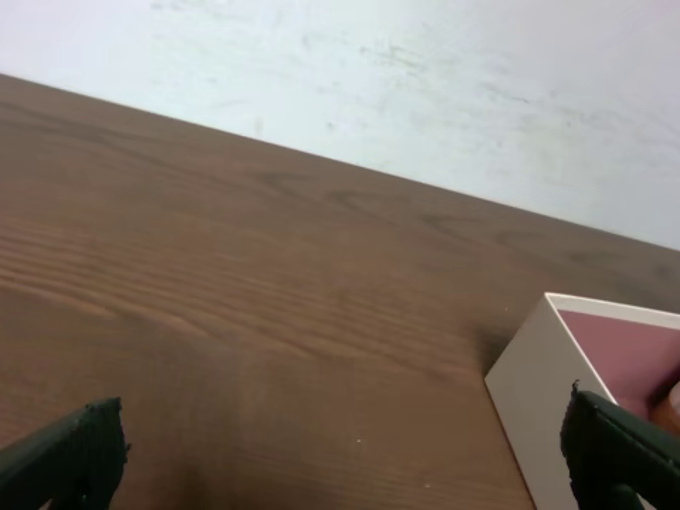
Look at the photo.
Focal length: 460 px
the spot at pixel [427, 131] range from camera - 58.8 cm
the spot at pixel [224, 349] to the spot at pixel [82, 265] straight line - 12.8 cm
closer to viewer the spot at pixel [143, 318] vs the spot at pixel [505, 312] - the spot at pixel [143, 318]
